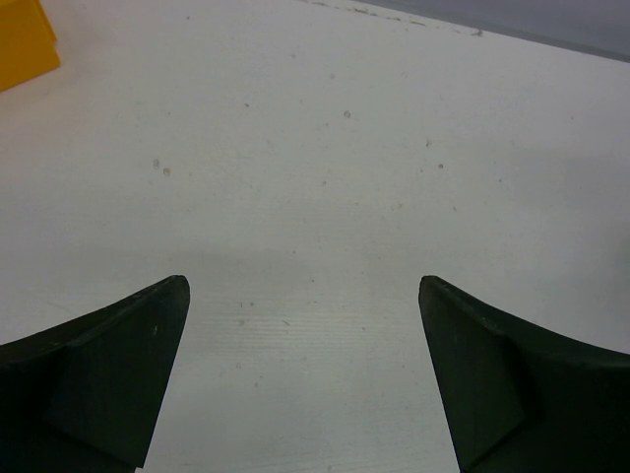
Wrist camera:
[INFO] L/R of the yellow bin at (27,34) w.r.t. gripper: Left
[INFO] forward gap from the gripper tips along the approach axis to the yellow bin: 224 mm
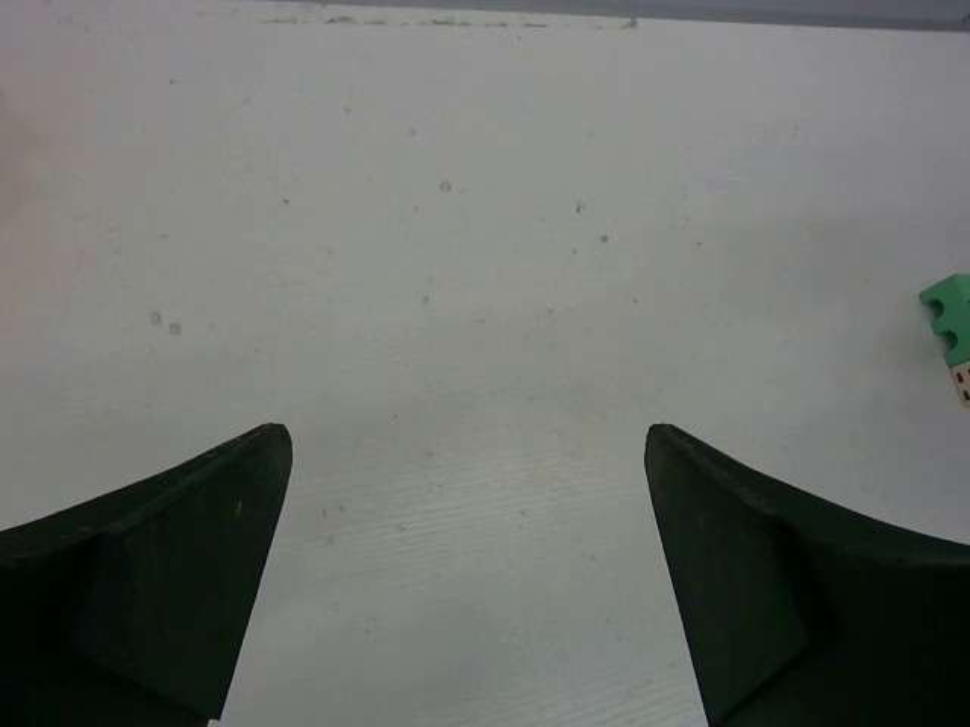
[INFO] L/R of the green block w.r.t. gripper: Right
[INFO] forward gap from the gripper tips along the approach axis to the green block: 236 mm
